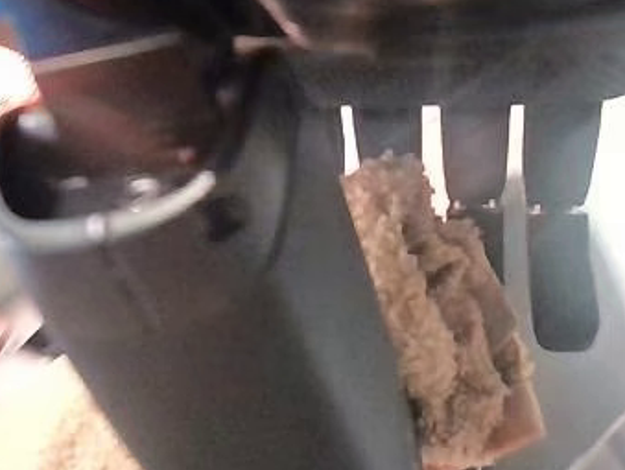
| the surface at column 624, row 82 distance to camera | 68 mm |
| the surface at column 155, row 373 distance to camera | 68 mm |
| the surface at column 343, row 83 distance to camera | 71 mm |
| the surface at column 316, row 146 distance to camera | 69 mm |
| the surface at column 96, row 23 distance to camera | 60 mm |
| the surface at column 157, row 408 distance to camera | 71 mm |
